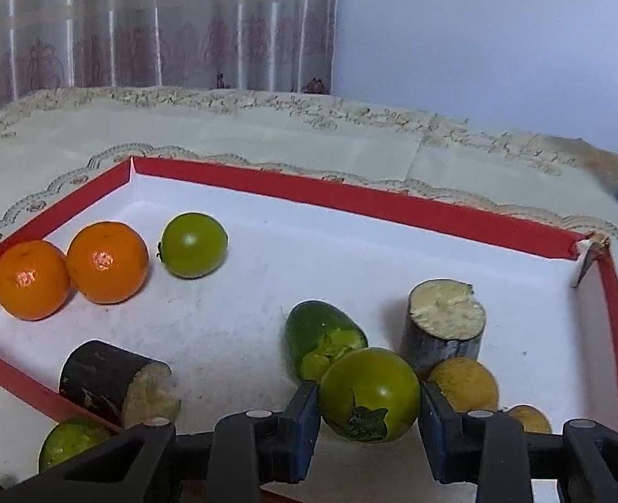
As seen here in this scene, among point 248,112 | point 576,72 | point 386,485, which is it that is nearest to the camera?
point 386,485

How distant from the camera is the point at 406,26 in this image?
42.23 inches

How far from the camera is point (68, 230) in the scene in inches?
10.68

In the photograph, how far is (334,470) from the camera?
157 mm

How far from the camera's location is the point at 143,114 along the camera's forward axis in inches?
20.62

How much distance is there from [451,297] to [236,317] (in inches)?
4.07

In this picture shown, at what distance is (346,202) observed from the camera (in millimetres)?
281

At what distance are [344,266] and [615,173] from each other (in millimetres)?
368

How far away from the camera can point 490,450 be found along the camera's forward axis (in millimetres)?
74

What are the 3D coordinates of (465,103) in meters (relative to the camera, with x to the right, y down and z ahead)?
(0.372, -0.365, 1.058)

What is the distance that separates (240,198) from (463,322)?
173 millimetres

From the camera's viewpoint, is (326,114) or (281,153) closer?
(281,153)

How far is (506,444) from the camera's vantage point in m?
0.07

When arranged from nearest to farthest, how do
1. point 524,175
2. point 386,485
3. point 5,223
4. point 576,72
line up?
point 386,485, point 5,223, point 524,175, point 576,72

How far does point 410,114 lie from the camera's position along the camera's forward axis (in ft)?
1.78

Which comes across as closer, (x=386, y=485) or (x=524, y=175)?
(x=386, y=485)

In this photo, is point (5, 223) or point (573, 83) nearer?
point (5, 223)

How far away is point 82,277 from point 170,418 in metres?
0.09

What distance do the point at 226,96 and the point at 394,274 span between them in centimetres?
41.1

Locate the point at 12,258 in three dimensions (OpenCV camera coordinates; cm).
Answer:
(-15.5, 0.1, 20.8)

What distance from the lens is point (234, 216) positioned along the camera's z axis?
1.000 feet

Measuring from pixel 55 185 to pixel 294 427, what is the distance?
1.195ft

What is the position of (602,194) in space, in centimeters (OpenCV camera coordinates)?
(27.7, -5.9, 38.3)
